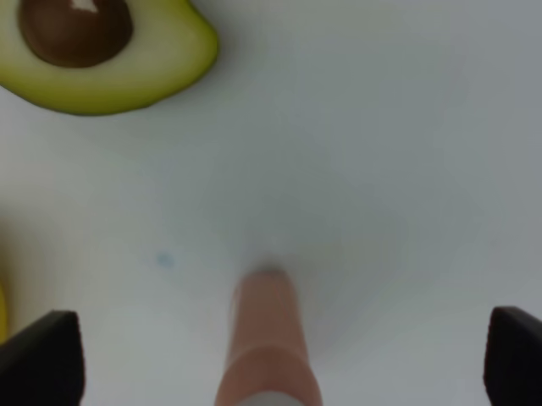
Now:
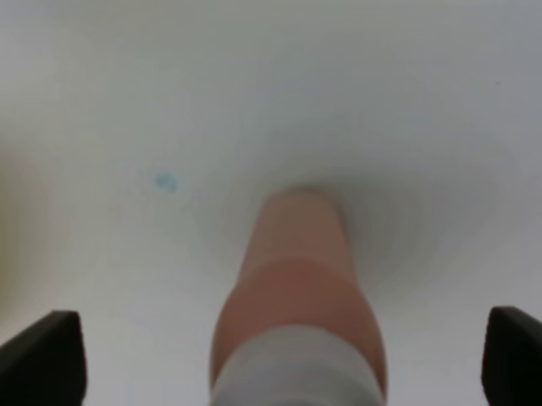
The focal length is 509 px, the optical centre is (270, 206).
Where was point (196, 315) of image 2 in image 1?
[182, 364]
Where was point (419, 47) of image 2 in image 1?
[358, 173]
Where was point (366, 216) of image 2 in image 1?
[316, 292]
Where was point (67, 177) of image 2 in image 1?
[87, 254]
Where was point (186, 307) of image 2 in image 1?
[175, 357]
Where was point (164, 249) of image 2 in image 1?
[161, 312]
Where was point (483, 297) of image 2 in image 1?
[399, 354]
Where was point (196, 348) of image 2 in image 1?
[181, 390]
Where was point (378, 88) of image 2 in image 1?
[329, 200]
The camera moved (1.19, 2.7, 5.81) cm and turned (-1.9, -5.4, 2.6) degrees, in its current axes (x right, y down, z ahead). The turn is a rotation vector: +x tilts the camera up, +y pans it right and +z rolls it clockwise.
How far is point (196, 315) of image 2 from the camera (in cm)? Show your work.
Match in image 1: (182, 364)
Lens distortion: small
Without the rotation = (182, 364) rotated by (1.9, 5.4, -2.6) degrees = (238, 347)
Disparity in x = 238 - 196 = 42 px
Pixels from centre = 238 - 270 = -32 px
Depth = (focal length × move right - pixels from centre × move ahead) / disparity = (509 × 1.19 - (-32) × 5.81) / 42 = (605.71 - (-185.92)) / 42 = 791.63 / 42 = 18.8 cm
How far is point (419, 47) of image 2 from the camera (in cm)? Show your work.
Match in image 1: (358, 173)
Lens distortion: small
Without the rotation = (358, 173) rotated by (1.9, 5.4, -2.6) degrees = (407, 150)
Disparity in y = 150 - 47 = 103 px
Pixels from centre = 150 - 206 = -56 px
Depth = (focal length × move down - pixels from centre × move ahead) / disparity = (509 × 2.7 - (-56) × 5.81) / 103 = (1374.3 - (-325.36)) / 103 = 1699.66 / 103 = 16.5 cm
